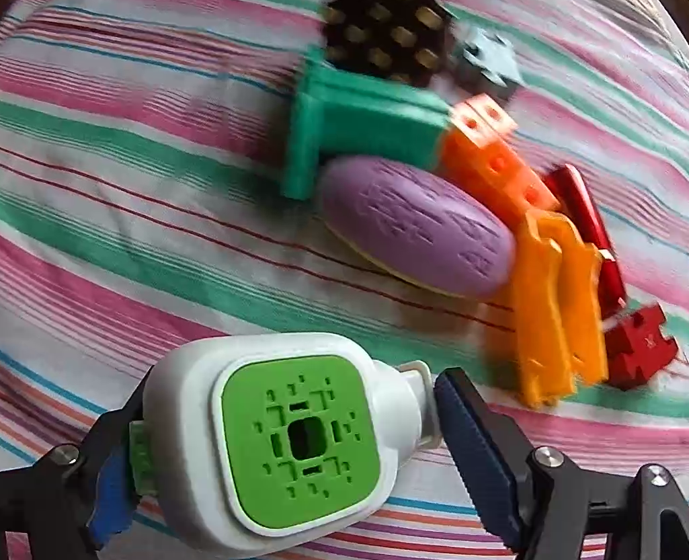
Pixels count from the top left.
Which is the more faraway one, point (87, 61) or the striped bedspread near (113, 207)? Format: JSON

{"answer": "point (87, 61)"}

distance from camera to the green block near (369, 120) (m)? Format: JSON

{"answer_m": 0.141}

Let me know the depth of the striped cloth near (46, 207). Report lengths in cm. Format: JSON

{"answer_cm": 13.2}

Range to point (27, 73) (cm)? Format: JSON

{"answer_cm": 15.1}

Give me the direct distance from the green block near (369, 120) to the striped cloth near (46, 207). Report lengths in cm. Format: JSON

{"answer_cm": 13.2}

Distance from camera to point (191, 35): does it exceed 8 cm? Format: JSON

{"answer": true}

